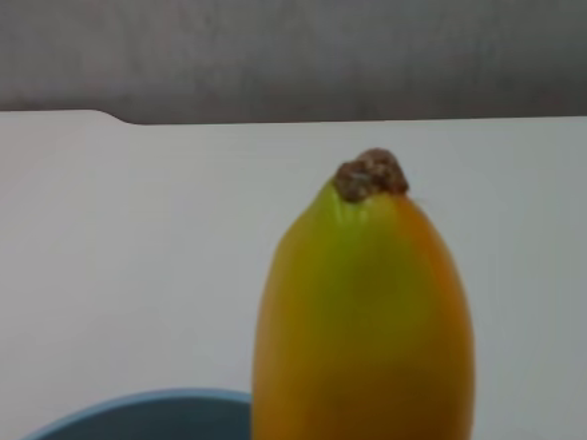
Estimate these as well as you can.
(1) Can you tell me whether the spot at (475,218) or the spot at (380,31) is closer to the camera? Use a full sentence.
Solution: Between the spot at (380,31) and the spot at (475,218), the nearer to the camera turns out to be the spot at (475,218).
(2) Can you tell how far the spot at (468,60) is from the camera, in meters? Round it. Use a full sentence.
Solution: Looking through the camera, the spot at (468,60) is about 0.50 m away.
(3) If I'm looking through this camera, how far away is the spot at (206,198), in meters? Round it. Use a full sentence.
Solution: Looking through the camera, the spot at (206,198) is about 0.46 m away.
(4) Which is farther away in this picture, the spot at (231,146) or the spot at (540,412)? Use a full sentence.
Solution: Of the spot at (231,146) and the spot at (540,412), the more remote from the camera is the spot at (231,146).
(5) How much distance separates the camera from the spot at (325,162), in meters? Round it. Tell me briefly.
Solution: The scene depth at the spot at (325,162) is 0.47 m.
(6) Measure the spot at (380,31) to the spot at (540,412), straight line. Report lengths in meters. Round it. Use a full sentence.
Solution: The spot at (380,31) and the spot at (540,412) are 0.28 m apart.
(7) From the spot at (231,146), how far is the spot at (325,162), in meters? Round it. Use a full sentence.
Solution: The 3D distance between the spot at (231,146) and the spot at (325,162) comes to 0.07 m.
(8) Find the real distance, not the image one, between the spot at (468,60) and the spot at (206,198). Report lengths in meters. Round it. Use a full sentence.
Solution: A straight line from the spot at (468,60) to the spot at (206,198) would be 0.18 m long.
